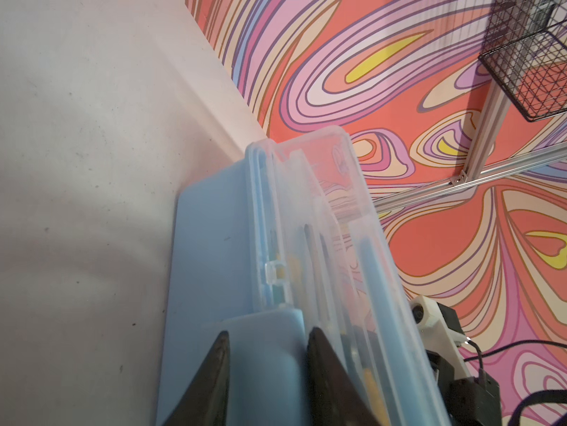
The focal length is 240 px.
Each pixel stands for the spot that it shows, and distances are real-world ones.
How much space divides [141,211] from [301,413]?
0.129 m

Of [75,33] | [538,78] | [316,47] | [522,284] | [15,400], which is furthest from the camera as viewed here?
[522,284]

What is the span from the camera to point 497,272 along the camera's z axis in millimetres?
646

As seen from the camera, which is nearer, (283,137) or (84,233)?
(84,233)

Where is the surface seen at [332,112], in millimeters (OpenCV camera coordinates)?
(103, -201, 514)

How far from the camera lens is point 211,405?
0.203ft

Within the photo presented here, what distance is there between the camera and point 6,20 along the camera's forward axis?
100 mm

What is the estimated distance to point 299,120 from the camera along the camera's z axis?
0.515m

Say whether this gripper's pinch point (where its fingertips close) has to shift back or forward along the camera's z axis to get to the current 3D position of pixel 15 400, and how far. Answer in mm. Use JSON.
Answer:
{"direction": "back", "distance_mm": 19}

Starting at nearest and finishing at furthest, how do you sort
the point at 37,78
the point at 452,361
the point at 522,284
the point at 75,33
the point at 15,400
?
1. the point at 15,400
2. the point at 37,78
3. the point at 75,33
4. the point at 452,361
5. the point at 522,284

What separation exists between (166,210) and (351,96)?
452mm

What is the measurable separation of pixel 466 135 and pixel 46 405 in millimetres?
823

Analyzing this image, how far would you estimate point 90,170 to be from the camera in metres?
0.118

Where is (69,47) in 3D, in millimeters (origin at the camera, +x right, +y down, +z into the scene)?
(-122, -88, 126)

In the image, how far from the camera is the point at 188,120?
0.220 m

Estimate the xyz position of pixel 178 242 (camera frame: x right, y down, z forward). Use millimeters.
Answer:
(-73, 19, 159)

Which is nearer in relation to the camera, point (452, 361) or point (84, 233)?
point (84, 233)

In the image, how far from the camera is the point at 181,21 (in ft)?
0.876

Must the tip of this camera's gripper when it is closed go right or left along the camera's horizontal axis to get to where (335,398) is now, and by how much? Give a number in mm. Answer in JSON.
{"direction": "right", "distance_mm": 20}

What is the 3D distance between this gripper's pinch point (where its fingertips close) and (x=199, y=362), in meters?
0.055

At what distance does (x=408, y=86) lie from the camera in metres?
0.497

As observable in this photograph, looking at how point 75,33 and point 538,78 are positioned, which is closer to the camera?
point 75,33

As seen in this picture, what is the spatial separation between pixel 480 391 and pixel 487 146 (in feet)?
2.078

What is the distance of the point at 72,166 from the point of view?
0.111m

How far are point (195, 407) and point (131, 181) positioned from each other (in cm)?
12.7

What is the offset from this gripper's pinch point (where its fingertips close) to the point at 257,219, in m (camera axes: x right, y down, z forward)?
(-0.008, -0.046, 0.041)

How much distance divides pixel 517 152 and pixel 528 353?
1.566ft
